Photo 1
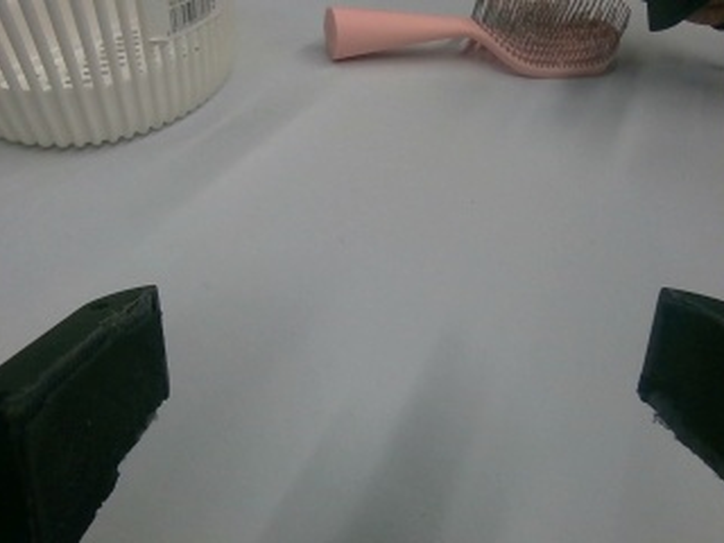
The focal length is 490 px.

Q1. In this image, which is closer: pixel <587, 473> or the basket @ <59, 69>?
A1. Pixel <587, 473>

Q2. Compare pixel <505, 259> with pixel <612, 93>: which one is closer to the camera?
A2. Pixel <505, 259>

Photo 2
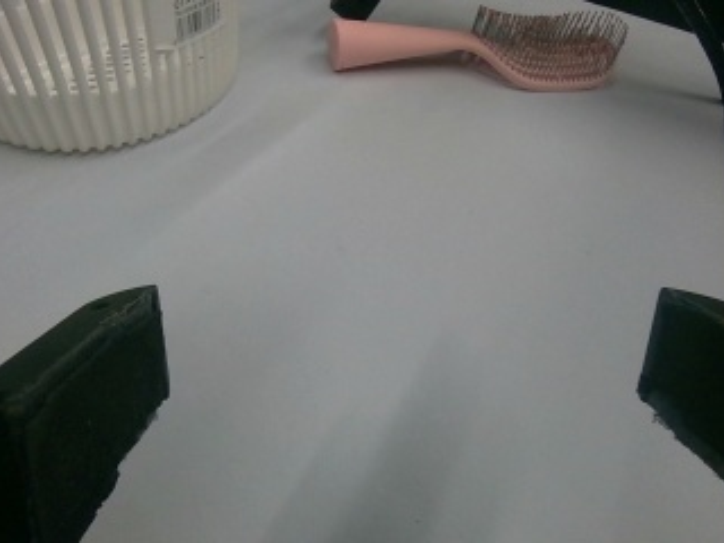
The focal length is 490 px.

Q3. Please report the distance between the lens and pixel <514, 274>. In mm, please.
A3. 223 millimeters

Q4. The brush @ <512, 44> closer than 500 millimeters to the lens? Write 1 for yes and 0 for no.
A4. 1

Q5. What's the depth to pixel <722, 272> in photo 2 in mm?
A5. 245 millimeters

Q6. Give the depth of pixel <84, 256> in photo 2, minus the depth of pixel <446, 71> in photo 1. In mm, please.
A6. -142 millimeters

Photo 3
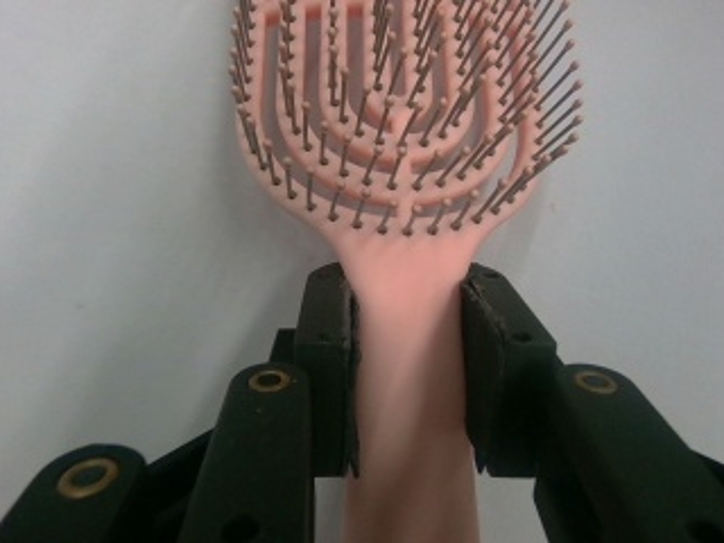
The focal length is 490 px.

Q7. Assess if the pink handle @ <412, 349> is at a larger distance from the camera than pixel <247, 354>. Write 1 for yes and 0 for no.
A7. 0

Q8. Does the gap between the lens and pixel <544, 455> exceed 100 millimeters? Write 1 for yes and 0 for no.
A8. 0

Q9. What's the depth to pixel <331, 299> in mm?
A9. 85 millimeters

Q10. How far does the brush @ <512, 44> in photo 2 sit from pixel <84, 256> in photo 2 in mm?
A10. 323 millimeters

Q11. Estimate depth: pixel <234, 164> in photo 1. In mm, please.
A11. 240 millimeters

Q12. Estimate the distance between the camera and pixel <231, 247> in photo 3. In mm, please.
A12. 124 millimeters

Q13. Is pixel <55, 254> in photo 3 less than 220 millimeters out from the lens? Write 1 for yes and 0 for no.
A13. 1

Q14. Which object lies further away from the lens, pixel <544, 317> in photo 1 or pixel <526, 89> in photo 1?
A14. Pixel <526, 89> in photo 1

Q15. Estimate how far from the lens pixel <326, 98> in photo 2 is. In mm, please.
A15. 303 millimeters

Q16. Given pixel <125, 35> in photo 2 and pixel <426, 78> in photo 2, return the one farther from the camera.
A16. Pixel <426, 78> in photo 2

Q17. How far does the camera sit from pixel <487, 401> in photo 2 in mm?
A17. 177 millimeters

